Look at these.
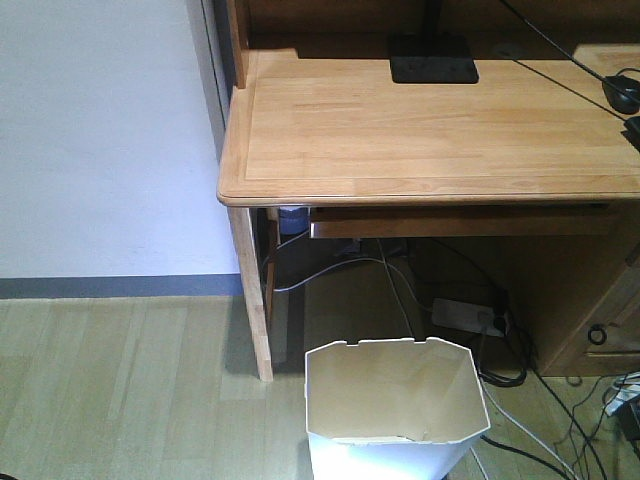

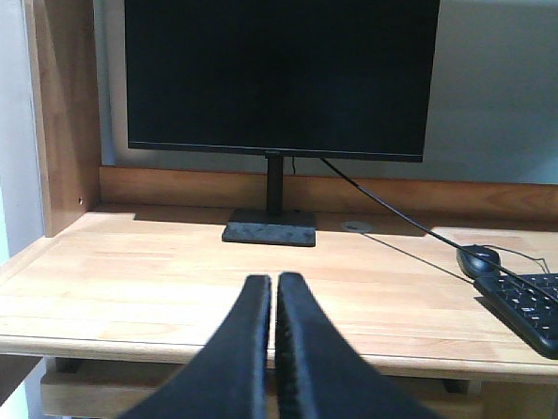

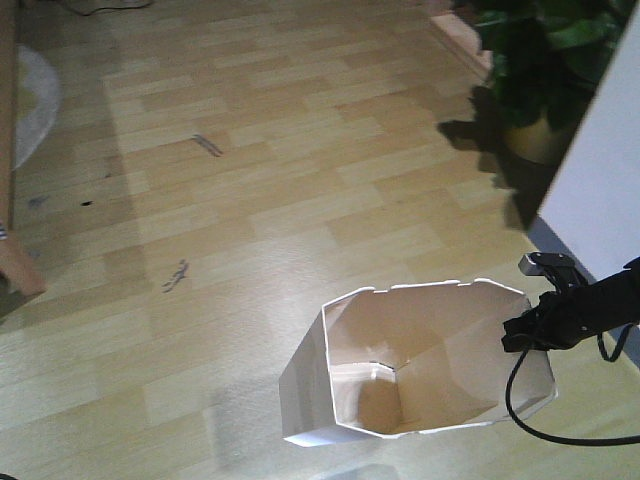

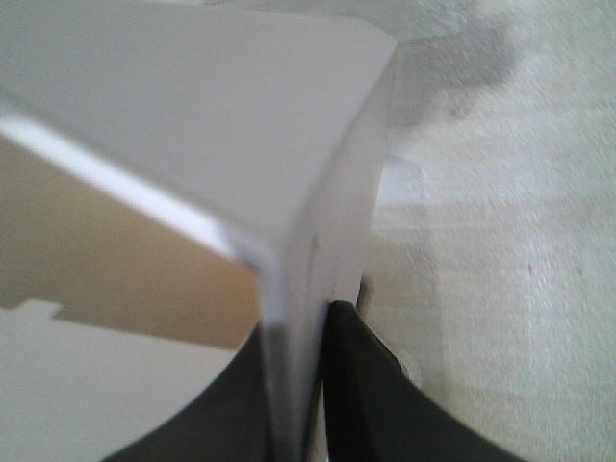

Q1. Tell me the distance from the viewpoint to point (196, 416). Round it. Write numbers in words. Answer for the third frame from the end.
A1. six centimetres

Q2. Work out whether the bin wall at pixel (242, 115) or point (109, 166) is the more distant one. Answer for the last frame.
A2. the bin wall at pixel (242, 115)

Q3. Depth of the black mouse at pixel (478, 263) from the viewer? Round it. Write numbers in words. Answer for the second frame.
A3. seventy-two centimetres

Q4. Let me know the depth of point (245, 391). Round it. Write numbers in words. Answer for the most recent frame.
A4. eight centimetres

